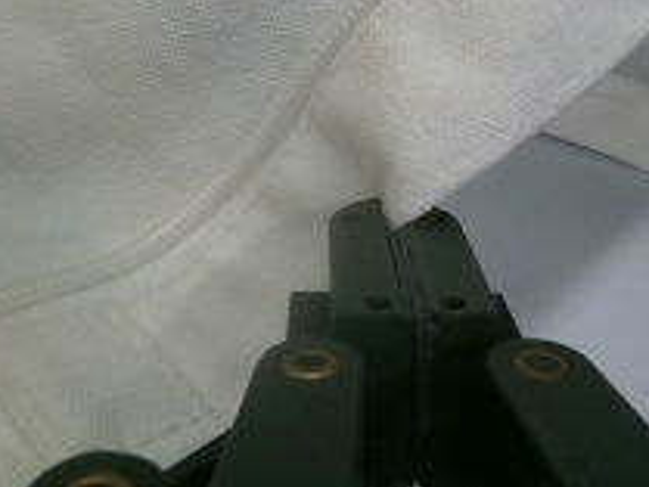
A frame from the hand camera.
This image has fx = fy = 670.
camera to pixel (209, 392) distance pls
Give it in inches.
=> 4.6 inches
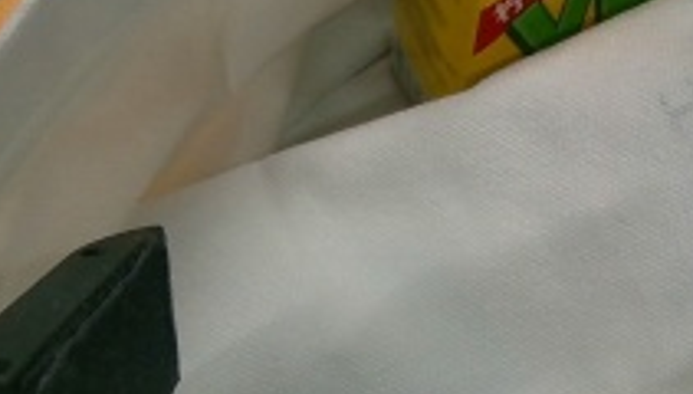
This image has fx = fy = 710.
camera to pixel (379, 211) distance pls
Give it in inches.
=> 5.3 inches
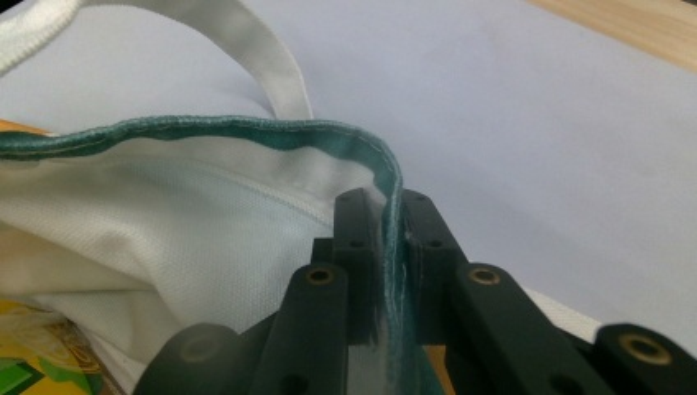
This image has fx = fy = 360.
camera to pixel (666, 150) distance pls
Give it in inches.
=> 6.0 inches
